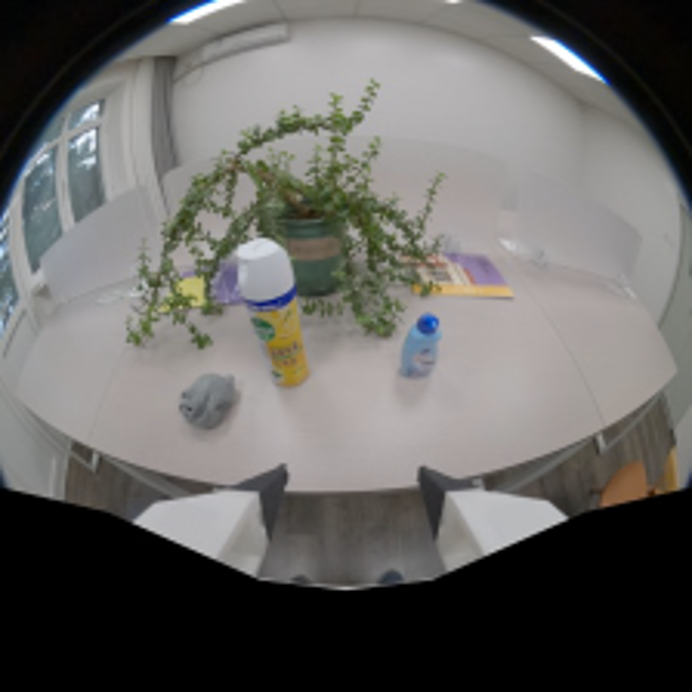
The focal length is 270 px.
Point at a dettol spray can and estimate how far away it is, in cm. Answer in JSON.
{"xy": [264, 273], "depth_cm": 25.9}
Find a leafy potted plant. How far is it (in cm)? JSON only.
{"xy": [347, 242], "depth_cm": 42.7}
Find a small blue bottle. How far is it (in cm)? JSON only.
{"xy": [418, 353], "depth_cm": 36.2}
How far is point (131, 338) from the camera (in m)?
0.418
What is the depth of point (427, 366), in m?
0.385
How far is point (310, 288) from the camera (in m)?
0.522
